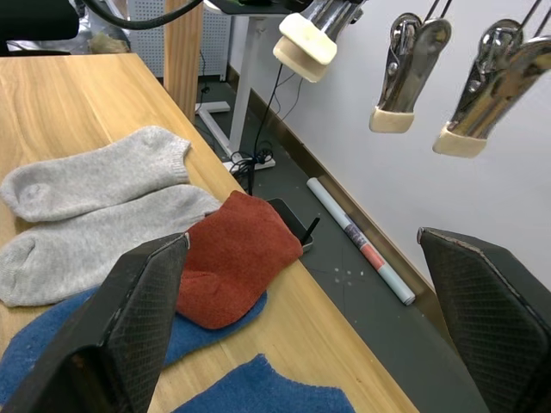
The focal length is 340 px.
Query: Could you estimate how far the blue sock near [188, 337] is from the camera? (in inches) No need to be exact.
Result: It's 10 in away.
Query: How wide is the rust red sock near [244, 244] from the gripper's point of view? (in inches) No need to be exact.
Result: About 3 in across.
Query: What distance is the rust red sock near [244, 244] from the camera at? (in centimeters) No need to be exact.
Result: Roughly 32 cm.
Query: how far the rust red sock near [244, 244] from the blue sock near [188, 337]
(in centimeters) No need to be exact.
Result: Around 10 cm.
